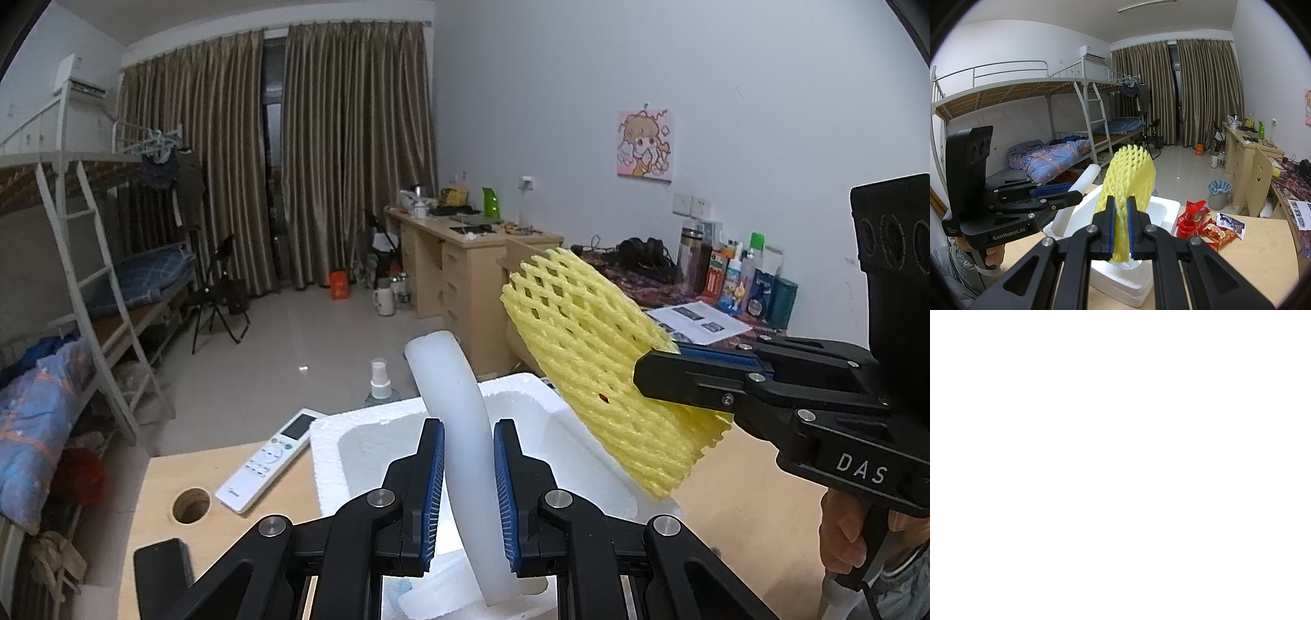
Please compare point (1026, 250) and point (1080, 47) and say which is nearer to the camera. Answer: The nearer one is point (1026, 250).
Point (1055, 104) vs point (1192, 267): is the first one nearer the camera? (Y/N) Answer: N.
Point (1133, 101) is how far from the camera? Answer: I'd say 3.55 metres.
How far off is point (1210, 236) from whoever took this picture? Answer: It's about 0.29 metres away.
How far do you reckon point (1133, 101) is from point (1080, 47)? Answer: About 1.95 metres apart.
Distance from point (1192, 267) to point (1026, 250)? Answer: They're about 0.44 metres apart.
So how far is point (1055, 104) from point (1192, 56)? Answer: About 3.10 metres apart.
